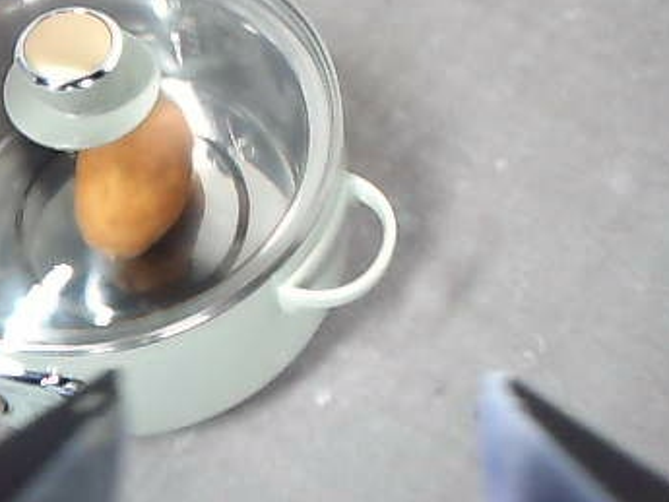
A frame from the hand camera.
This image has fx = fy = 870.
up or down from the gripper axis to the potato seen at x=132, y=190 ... down
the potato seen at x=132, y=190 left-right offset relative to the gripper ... left 9cm
